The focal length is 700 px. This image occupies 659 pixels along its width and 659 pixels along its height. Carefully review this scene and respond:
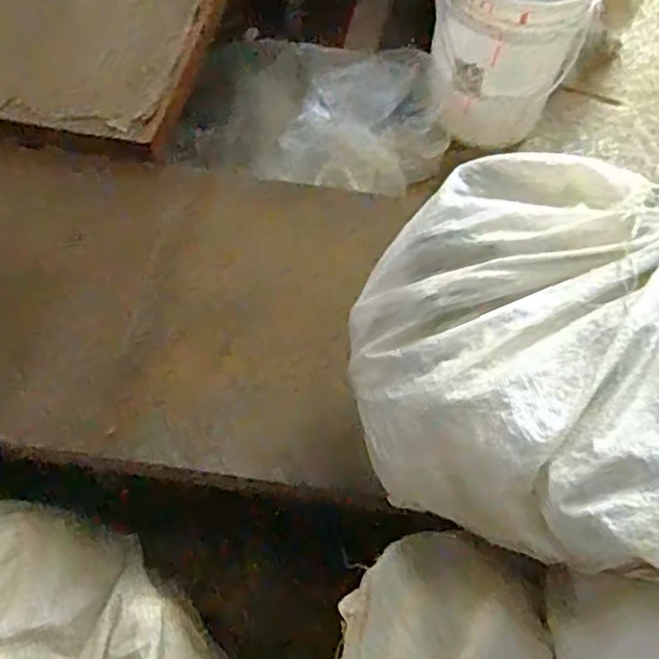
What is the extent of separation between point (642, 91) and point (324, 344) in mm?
1297

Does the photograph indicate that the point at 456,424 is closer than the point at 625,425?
No

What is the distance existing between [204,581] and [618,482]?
0.512m

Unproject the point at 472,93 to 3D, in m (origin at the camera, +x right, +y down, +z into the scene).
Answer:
(0.295, -0.487, 1.440)

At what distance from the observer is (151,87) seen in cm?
107.8

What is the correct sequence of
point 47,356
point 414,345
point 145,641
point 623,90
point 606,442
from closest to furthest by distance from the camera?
1. point 606,442
2. point 414,345
3. point 145,641
4. point 47,356
5. point 623,90

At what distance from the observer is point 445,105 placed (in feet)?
4.803

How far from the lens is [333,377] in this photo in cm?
85.7

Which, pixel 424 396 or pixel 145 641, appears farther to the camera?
pixel 145 641

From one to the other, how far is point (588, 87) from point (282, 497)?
4.440ft

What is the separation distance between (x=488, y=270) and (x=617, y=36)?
4.711 ft

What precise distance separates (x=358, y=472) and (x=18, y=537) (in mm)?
424

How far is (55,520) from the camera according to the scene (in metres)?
0.919

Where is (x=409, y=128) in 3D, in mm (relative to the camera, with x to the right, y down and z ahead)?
(174, -434, 1513)

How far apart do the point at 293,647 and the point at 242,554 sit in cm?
12.0

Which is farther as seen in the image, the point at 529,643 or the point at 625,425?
the point at 529,643

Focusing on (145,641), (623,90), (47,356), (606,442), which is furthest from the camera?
(623,90)

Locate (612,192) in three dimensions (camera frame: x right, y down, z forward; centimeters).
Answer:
(28.8, -13.9, 70.9)

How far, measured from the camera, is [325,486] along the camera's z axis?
2.799ft

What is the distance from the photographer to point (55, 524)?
3.003 ft

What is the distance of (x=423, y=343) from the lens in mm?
701

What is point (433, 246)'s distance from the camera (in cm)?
72.2

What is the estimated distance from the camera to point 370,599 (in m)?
0.713
